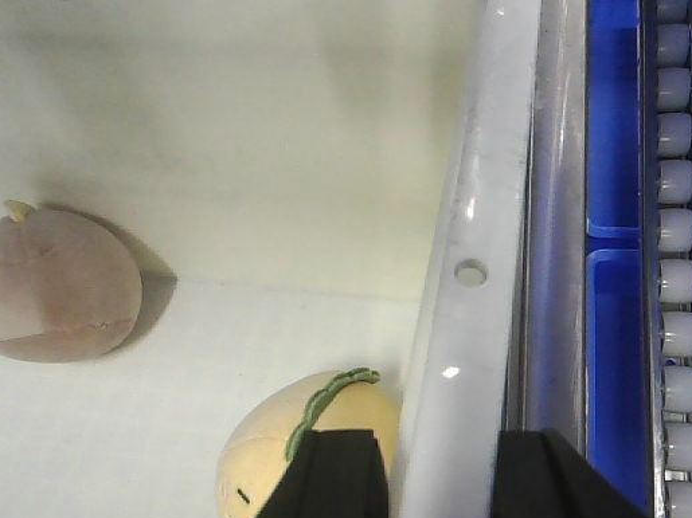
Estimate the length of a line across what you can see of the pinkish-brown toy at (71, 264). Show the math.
True size ≈ 7.7 cm
Opposite edges: (71, 211), (71, 361)
Size in the image = 361 − 211 = 150 px
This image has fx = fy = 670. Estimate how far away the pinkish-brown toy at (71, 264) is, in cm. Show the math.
Distance from the camera = focal length × true size ÷ size in the image = 670 × 7.7 ÷ 150 = 34.4 cm
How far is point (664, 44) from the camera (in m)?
0.499
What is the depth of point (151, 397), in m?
0.364
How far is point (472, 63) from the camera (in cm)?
14.5
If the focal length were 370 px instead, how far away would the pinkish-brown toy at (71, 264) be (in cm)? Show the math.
Distance from the camera = focal length × true size ÷ size in the image = 370 × 7.7 ÷ 150 = 19.0 cm
